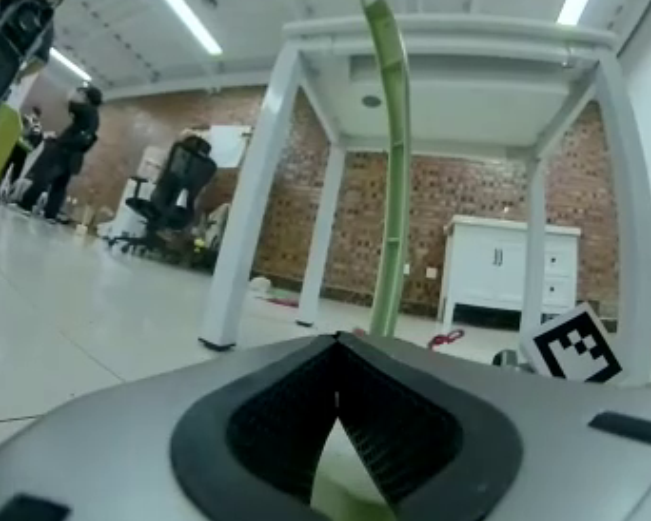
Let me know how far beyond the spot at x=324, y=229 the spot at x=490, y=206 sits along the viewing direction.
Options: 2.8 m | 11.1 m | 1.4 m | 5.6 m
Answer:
1.4 m
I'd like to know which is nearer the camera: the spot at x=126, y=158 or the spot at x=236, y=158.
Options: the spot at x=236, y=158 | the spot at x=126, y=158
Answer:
the spot at x=236, y=158
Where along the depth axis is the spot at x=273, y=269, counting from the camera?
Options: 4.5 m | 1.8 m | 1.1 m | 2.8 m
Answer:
2.8 m
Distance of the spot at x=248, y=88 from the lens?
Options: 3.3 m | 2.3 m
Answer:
3.3 m
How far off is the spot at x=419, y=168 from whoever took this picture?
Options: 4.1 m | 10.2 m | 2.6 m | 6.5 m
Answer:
2.6 m
